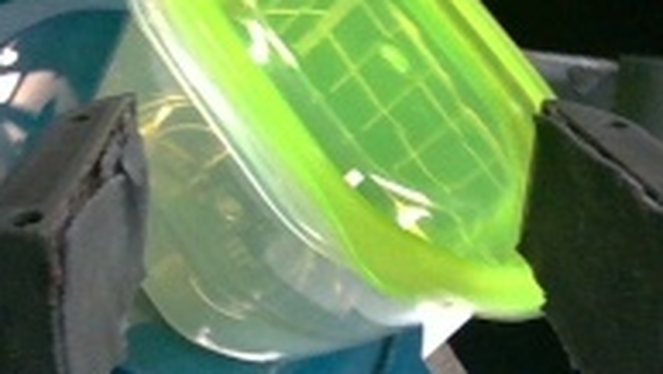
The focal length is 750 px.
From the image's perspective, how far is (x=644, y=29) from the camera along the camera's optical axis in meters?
1.061

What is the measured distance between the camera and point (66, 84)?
170mm

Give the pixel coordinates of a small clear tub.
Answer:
(228, 217)

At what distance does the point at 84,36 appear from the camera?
0.180 m

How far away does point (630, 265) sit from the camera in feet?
0.279

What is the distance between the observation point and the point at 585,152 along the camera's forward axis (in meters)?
0.092

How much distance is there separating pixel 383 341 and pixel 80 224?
13.1 centimetres

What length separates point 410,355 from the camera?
19.8 centimetres

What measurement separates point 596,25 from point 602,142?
1.081 metres

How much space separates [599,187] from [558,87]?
119mm

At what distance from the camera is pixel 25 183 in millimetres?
76

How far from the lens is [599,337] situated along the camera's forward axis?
9.3 centimetres

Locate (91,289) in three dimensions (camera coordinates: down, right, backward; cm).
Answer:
(1.1, -2.6, -7.9)

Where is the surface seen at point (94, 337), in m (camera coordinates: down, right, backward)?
(0.016, -0.026, -0.081)
